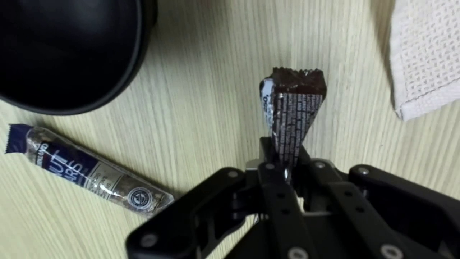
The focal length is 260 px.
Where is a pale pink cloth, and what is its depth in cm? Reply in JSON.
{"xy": [428, 53], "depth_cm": 16.8}
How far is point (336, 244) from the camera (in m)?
0.08
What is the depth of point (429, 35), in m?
0.16
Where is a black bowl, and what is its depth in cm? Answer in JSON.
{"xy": [125, 72], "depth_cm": 13.4}
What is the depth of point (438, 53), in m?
0.17
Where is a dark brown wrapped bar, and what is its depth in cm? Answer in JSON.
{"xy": [296, 108], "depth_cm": 13.1}
